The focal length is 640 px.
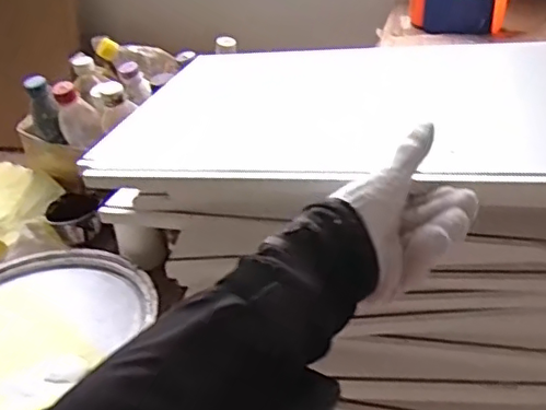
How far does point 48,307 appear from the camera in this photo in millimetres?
807

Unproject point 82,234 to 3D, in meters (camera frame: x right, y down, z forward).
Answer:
(-0.253, 0.039, 0.874)

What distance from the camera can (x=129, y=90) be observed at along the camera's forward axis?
0.927 m

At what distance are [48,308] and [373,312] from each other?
462 mm

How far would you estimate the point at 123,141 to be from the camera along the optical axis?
0.641 metres

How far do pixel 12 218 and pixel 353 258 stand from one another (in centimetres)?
70.3

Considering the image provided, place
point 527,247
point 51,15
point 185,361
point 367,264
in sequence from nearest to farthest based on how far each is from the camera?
point 185,361 < point 367,264 < point 527,247 < point 51,15

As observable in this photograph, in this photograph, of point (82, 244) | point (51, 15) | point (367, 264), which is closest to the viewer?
point (367, 264)

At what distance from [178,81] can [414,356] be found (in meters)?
0.407

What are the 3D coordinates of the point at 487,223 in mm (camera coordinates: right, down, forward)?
(172, 15, 507)

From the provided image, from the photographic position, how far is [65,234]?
2.839 ft

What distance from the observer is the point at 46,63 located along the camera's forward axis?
1133 millimetres

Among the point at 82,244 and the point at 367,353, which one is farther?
the point at 82,244

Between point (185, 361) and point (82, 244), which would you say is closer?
point (185, 361)

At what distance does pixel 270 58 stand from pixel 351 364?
449mm

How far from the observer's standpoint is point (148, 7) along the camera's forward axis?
116.4 centimetres

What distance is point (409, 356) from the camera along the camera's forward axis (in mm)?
525

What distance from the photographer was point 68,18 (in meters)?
1.079

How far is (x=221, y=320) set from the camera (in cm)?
33.7

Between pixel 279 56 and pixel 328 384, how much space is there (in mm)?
531

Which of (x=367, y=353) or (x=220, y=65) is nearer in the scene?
(x=367, y=353)

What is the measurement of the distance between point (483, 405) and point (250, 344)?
279 millimetres

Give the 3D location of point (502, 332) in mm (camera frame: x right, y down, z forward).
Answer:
(191, 106, 530)
